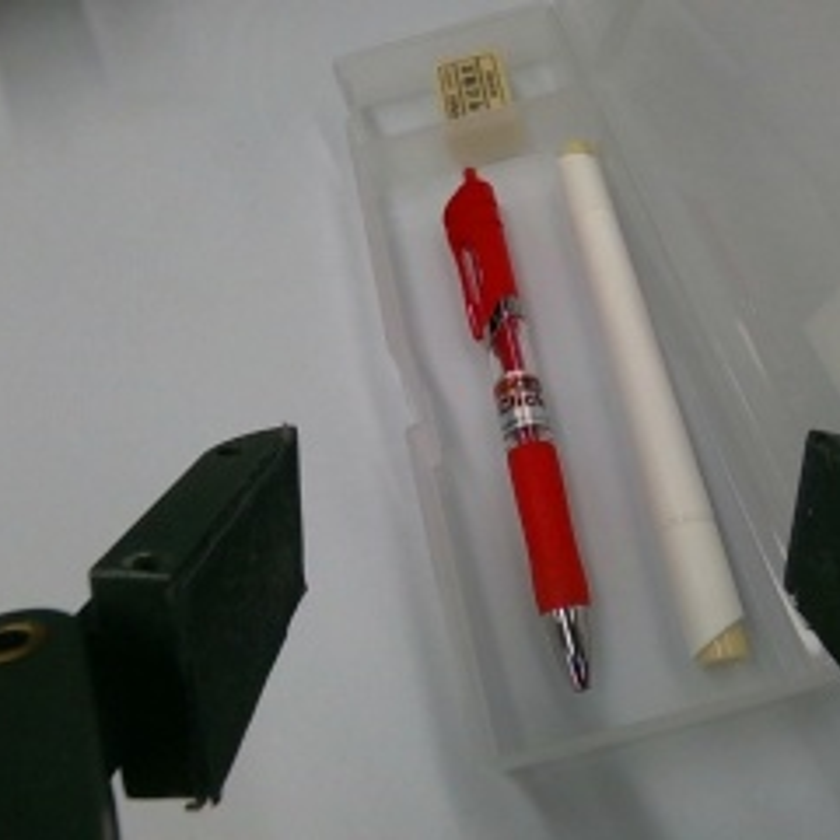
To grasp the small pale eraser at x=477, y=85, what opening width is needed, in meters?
0.020 meters.
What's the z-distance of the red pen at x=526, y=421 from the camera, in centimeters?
17.7 centimeters.
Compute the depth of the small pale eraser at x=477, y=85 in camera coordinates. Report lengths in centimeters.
23.1 centimeters.
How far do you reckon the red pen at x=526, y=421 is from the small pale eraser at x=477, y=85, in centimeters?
11.6 centimeters.
